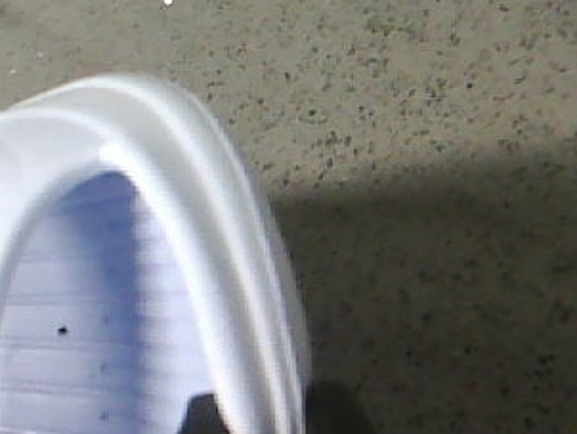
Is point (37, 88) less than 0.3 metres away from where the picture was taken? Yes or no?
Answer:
No
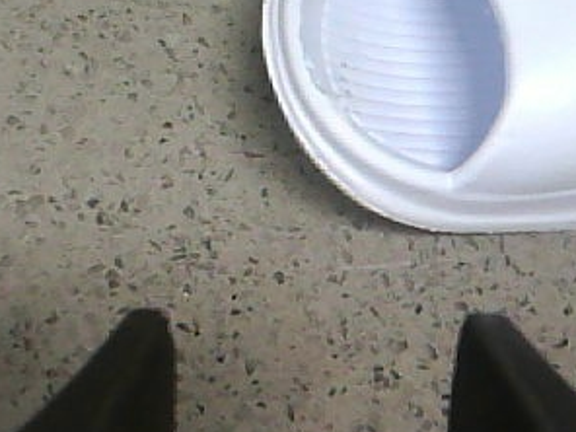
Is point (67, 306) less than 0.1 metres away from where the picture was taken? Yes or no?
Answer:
No
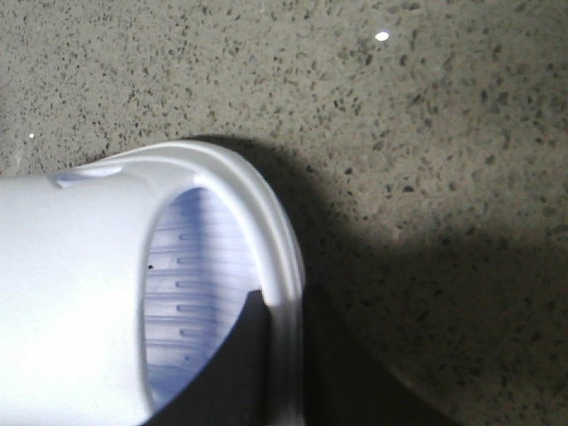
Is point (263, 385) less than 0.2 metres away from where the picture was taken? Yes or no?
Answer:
Yes
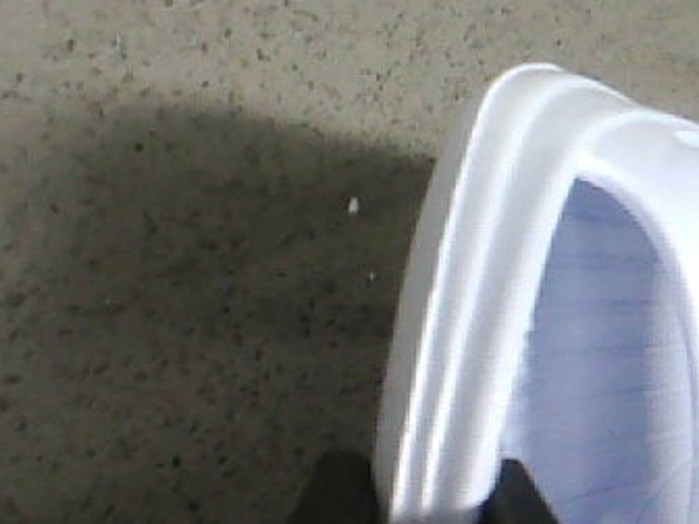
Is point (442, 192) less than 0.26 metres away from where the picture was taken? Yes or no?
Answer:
Yes
